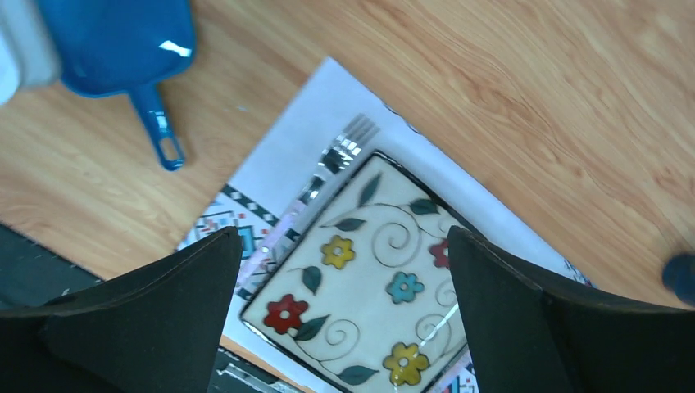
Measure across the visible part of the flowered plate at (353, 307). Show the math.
Physical size ≈ 21.1 cm
Edges: (317, 374), (449, 209)
Apparent size = sqrt((449 - 317)^2 + (374 - 209)^2) = 211 px
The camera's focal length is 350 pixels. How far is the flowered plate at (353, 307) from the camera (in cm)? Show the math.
Distance from the camera = focal length * physical size / apparent size = 350 * 21.1 / 211 = 35.0 cm
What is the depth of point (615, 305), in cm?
7.0
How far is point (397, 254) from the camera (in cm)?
35.2
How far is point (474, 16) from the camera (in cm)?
33.3
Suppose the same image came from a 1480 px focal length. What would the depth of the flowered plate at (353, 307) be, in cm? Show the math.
Distance from the camera = focal length * physical size / apparent size = 1480 * 21.1 / 211 = 148.0 cm
